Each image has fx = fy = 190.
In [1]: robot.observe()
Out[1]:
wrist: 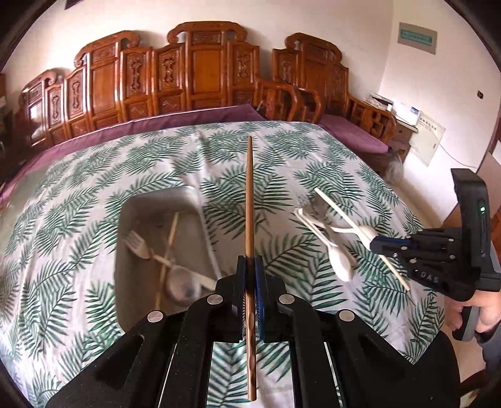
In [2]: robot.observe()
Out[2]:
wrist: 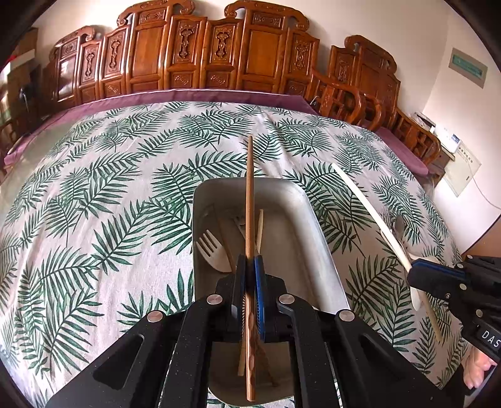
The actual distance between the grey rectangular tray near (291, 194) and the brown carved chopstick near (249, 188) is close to 0.082 m.
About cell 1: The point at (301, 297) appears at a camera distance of 0.231 m.
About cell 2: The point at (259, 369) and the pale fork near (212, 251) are 0.125 m apart.
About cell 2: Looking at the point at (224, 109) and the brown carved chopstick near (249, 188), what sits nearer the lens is the brown carved chopstick near (249, 188).
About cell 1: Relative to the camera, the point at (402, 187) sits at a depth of 1.426 m.
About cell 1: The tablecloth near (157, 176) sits 0.379 m from the camera.
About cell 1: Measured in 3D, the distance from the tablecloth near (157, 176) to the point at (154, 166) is 0.045 m.
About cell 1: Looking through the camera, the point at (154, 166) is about 0.405 m away.
